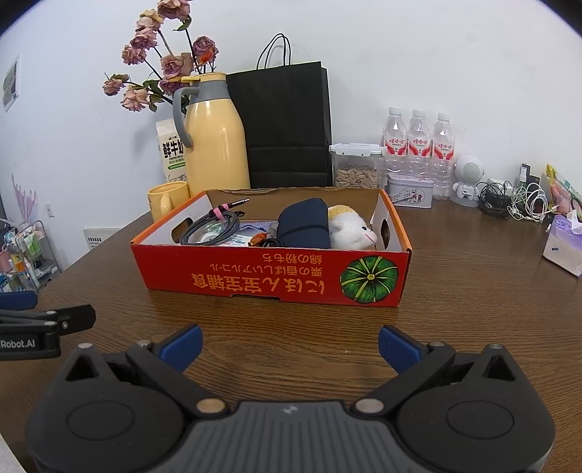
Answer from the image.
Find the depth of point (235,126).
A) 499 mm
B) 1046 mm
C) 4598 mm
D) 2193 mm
A

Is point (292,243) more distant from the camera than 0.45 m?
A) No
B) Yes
A

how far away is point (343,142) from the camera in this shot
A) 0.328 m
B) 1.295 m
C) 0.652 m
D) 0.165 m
C

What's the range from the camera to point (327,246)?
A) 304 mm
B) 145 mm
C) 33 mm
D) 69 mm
A

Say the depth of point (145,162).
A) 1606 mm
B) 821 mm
B

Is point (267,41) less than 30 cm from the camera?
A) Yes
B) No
B

